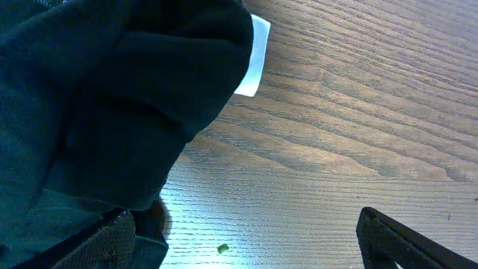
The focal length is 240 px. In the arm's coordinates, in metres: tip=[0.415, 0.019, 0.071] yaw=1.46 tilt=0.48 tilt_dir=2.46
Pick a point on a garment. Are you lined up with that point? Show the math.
Garment: at (123, 69)
Spot straight below the gripper: (208, 175)
Gap right in the image ~ -0.048 m
Gap up in the image ~ 0.064 m
Image right, in the arm's axes = (cos(yaw), sin(yaw)) = (cos(1.46), sin(1.46)) = (0.111, 0.994)
Image up, in the arm's axes = (-sin(yaw), cos(yaw)) = (-0.994, 0.111)
Move = gap right * image right + gap up * image up = -0.048 * (0.111, 0.994) + 0.064 * (-0.994, 0.111) = (-0.069, -0.041) m
New position = tip + move = (0.415, 0.019) + (-0.069, -0.041) = (0.346, -0.022) m
Distance to move = sqrt((-0.069)**2 + (-0.041)**2) = 0.080 m
Lined up (within 0.02 m)? 0.080 >= 0.02, so no
